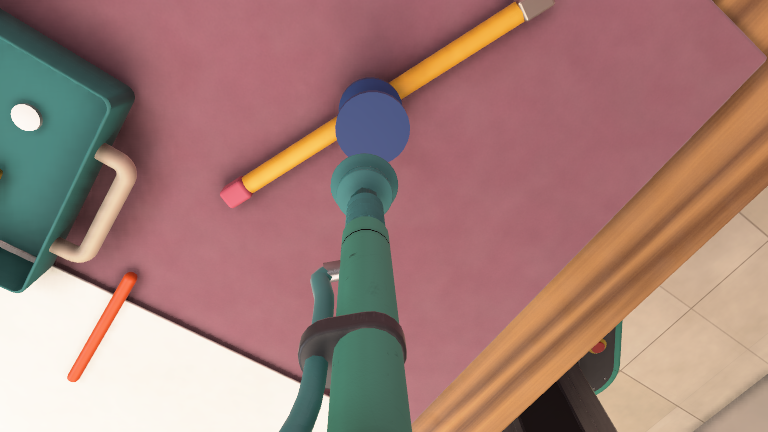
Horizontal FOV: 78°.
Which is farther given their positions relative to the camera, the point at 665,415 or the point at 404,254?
the point at 665,415

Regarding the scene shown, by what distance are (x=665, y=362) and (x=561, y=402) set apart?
723 millimetres

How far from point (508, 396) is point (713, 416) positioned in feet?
5.177

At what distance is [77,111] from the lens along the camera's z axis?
42.0 cm

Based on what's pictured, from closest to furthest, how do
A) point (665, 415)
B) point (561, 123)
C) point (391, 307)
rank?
point (391, 307) → point (561, 123) → point (665, 415)

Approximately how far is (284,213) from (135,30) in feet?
0.667

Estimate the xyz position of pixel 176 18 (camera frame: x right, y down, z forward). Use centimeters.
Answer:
(-17.3, -16.5, 39.5)

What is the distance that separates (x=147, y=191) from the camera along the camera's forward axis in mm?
458

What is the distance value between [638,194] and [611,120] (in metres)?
0.095

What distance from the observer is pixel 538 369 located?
589mm

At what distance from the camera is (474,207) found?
482 millimetres

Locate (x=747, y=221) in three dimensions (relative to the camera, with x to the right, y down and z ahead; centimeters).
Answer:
(105.2, 1.6, 137.0)

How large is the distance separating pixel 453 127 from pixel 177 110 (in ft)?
0.829

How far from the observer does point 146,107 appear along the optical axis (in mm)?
425

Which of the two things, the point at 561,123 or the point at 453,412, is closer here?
the point at 561,123

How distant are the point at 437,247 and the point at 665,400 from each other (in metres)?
1.608

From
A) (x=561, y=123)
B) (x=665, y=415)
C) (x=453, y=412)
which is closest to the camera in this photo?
(x=561, y=123)

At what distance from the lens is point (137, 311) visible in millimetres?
507

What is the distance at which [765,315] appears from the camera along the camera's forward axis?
1520mm

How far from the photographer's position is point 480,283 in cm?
52.1

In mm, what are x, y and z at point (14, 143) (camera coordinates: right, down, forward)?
(-335, -66, 429)

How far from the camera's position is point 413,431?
624 mm

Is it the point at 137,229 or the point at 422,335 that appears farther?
the point at 422,335
